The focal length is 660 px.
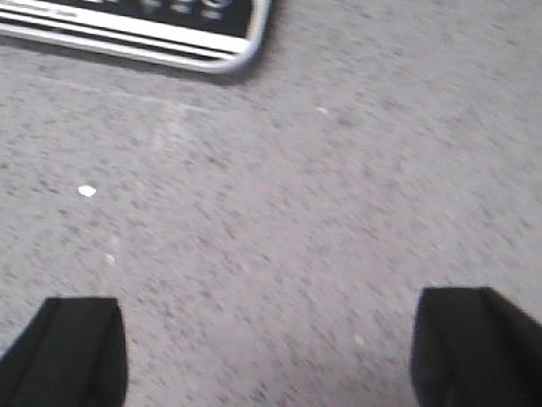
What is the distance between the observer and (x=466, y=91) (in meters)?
0.313

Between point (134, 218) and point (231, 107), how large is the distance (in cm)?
6.8

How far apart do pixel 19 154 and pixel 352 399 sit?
17.7 centimetres

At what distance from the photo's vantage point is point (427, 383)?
4.07 inches

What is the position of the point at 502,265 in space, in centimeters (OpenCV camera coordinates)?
(9.6, 2.6, 28.3)

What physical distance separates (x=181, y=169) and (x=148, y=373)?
87 mm

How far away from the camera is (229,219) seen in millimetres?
288

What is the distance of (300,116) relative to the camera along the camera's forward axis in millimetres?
306

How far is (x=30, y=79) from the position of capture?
1.020ft

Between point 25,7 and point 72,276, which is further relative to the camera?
point 25,7

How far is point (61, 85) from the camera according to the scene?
0.310 meters

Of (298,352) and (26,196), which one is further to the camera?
(26,196)

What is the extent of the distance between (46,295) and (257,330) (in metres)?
0.087

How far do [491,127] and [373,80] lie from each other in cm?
5.7

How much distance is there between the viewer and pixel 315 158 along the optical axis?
0.299 metres

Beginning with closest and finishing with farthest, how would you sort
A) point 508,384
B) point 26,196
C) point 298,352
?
1. point 508,384
2. point 298,352
3. point 26,196

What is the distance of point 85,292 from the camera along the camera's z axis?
275 mm

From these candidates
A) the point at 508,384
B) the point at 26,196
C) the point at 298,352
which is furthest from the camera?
the point at 26,196

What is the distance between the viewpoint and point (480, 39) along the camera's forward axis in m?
0.324

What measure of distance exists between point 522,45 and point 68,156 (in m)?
0.221

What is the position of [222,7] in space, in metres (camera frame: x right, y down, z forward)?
(-0.022, -0.090, 0.301)

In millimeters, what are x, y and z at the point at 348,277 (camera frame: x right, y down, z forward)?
(32, 31, 280)

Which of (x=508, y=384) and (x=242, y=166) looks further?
(x=242, y=166)
